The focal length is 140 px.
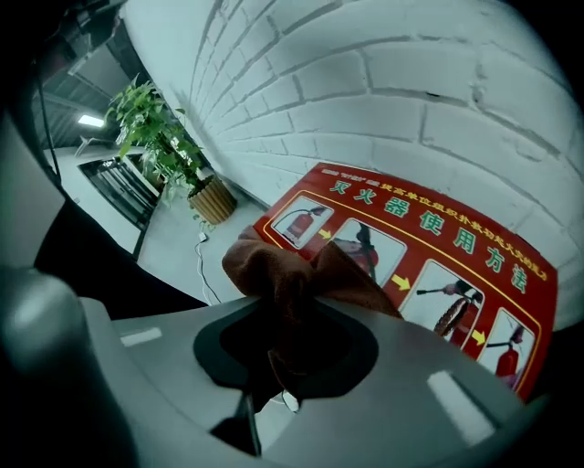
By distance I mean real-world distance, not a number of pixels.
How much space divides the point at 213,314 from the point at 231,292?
0.898 m

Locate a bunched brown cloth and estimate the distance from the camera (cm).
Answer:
(290, 273), 9.4 cm

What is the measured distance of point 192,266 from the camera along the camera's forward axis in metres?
1.080

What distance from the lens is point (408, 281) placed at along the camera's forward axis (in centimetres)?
7.9

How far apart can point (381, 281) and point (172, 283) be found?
1661 mm

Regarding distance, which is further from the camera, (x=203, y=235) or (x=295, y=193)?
(x=203, y=235)

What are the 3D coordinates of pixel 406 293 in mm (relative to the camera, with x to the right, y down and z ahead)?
(80, 44, 75)

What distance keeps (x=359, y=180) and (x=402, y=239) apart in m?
0.088

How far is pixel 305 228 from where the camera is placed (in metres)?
0.147

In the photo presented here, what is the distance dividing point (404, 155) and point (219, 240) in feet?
4.197

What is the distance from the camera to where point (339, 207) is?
0.143m

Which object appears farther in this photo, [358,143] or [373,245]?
[358,143]

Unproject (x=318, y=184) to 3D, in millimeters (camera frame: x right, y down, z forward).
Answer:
(34, -63, 179)

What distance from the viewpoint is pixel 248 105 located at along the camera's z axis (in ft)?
0.969

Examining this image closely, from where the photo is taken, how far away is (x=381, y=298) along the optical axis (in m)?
0.089

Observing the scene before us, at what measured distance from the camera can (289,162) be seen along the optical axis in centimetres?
38.2

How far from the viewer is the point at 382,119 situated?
13.1cm

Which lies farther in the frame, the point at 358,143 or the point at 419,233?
the point at 358,143
